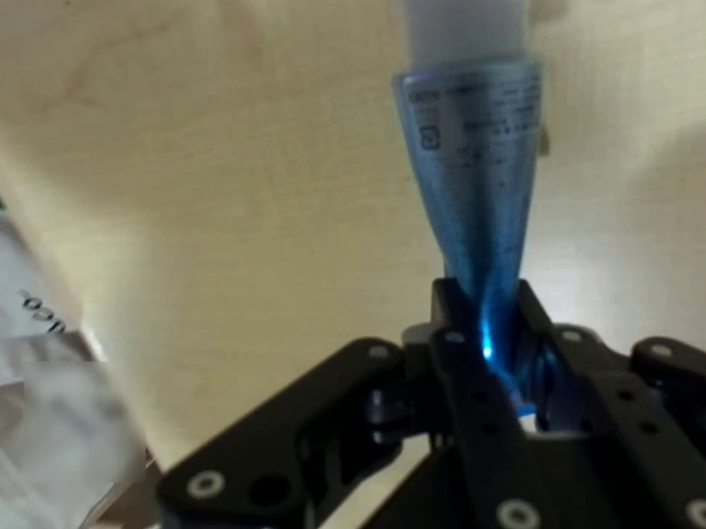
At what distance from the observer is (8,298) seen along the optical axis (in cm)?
44.8

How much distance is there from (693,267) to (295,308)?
0.677 feet

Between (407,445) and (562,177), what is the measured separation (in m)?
0.195

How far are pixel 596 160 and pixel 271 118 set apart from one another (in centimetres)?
15.1

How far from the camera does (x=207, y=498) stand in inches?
3.23

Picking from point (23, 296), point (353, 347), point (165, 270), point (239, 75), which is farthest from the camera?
point (23, 296)

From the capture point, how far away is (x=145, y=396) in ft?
1.313

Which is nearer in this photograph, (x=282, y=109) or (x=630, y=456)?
(x=630, y=456)

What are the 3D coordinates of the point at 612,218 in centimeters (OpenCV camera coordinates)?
(11.7, -2.1, 23.6)

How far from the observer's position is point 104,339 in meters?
0.383

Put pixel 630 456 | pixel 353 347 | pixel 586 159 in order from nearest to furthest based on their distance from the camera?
pixel 630 456, pixel 353 347, pixel 586 159

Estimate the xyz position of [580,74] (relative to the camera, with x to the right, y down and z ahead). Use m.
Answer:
(0.092, -0.077, 0.213)

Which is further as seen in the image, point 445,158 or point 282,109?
point 282,109

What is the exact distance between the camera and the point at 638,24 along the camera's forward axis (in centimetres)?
19.9

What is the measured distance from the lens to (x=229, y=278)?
1.056 feet

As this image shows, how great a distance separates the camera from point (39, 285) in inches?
17.47

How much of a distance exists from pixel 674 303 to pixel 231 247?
0.231 metres

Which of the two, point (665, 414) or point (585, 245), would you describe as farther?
point (585, 245)

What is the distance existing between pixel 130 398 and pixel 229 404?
0.275 feet

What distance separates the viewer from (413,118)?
13.9 centimetres

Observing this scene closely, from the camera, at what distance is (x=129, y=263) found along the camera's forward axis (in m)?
0.341

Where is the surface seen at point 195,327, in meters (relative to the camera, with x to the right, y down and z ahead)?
(-0.100, 0.040, 0.350)

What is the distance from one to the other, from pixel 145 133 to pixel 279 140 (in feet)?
0.249
